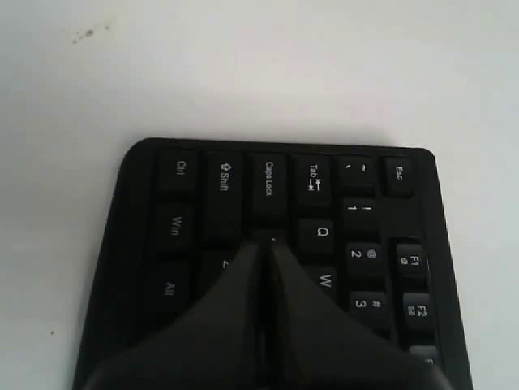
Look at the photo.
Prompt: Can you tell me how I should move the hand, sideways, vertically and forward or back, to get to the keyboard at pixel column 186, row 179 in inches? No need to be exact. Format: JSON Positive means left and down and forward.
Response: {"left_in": 1, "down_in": -1, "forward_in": 2}

